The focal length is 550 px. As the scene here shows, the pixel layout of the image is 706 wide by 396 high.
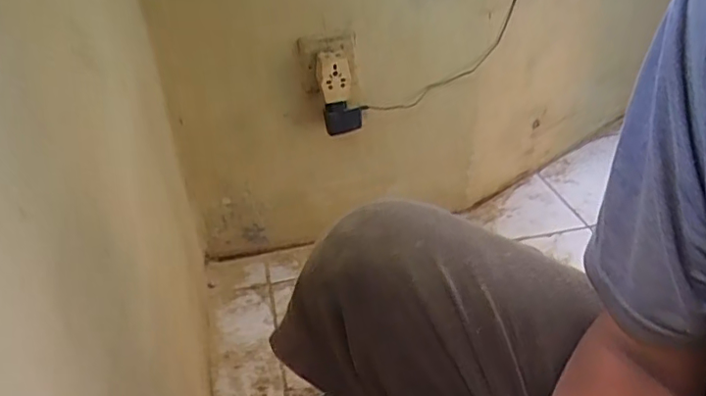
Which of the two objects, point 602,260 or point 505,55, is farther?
point 505,55

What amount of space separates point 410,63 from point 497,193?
40.3 cm

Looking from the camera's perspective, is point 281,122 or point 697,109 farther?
point 281,122

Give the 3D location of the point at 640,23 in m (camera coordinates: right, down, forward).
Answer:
(0.703, -0.428, 1.352)

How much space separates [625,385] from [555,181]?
97.7 cm

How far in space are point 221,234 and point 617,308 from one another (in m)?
0.724

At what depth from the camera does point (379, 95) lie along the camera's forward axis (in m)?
0.911

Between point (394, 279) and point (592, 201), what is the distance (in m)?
0.904

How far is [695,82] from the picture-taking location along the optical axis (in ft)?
0.801

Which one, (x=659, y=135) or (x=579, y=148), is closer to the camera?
(x=659, y=135)

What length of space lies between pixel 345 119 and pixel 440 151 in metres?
0.224

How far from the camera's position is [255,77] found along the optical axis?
0.904 meters

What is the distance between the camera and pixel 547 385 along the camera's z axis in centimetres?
35.3

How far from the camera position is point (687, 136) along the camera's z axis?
0.252 metres

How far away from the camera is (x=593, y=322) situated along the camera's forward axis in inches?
14.19

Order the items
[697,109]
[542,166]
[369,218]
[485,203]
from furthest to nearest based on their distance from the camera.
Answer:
[542,166] → [485,203] → [369,218] → [697,109]

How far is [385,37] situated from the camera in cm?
88.6

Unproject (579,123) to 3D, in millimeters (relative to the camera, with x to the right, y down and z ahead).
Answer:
(537, -176, 1315)

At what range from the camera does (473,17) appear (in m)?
0.952

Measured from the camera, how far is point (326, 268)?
36.9 centimetres

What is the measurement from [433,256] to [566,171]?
102.8 cm

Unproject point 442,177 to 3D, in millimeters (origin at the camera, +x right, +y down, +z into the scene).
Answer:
(170, -38, 1049)

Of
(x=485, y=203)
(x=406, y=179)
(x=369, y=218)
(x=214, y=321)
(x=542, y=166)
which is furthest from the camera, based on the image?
(x=542, y=166)
